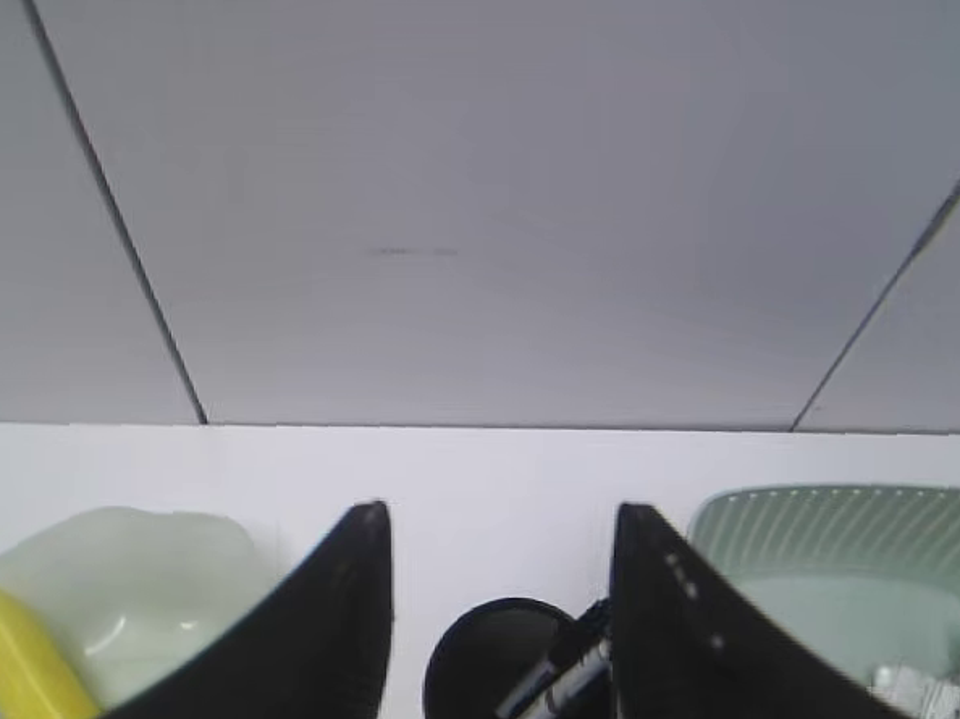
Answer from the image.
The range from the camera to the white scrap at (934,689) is 41.9 cm.
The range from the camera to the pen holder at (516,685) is 36.8 cm.
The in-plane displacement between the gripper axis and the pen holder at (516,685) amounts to 1.1 cm right and 20.2 cm down.
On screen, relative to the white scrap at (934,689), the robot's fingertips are higher.
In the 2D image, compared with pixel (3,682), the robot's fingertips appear higher.
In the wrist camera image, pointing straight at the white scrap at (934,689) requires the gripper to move down.
